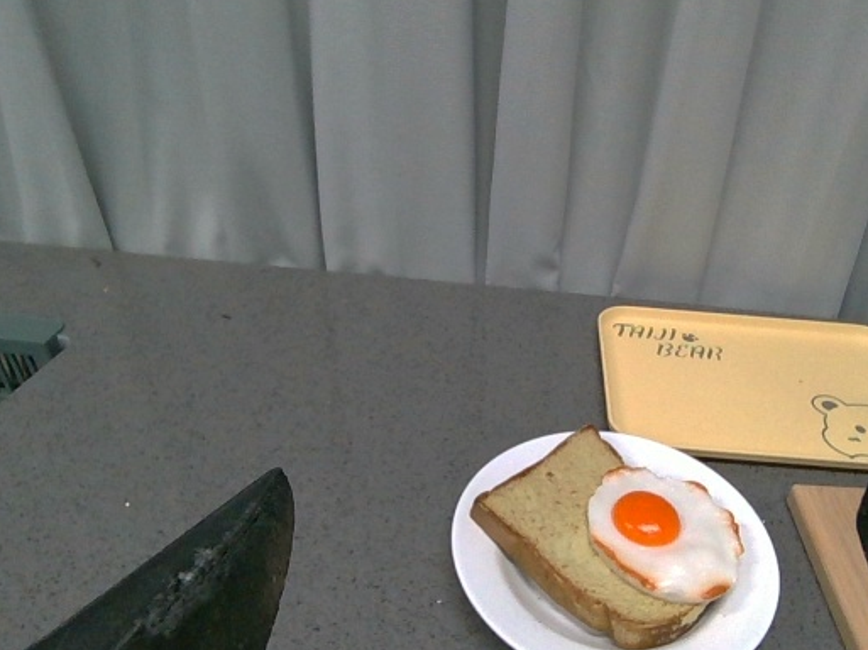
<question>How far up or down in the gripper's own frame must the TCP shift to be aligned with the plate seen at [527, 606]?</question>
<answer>Down by 25.1 centimeters</answer>
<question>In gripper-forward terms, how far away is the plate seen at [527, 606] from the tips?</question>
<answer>Roughly 19.5 centimeters</answer>
